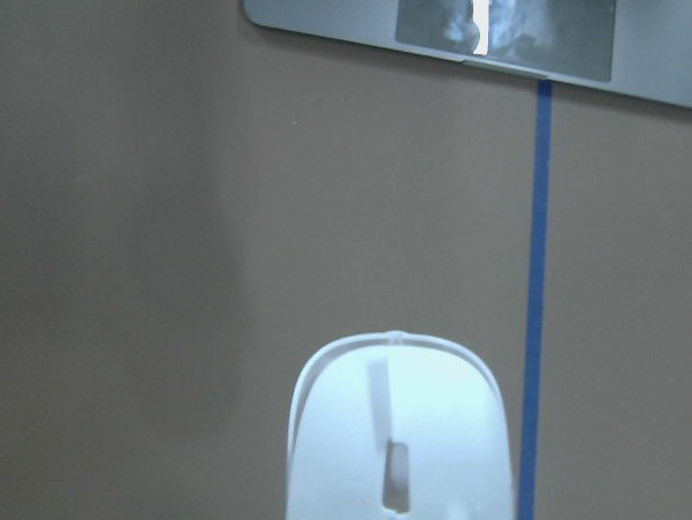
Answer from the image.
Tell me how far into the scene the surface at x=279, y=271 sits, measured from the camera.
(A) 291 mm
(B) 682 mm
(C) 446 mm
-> A
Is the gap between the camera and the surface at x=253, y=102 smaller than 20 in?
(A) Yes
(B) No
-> A
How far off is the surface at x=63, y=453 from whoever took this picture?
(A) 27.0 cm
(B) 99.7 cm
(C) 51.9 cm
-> A
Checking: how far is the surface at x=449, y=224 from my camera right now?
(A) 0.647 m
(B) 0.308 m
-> B
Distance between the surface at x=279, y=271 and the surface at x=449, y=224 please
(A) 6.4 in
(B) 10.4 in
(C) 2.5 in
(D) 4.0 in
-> D
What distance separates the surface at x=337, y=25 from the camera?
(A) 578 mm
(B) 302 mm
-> B
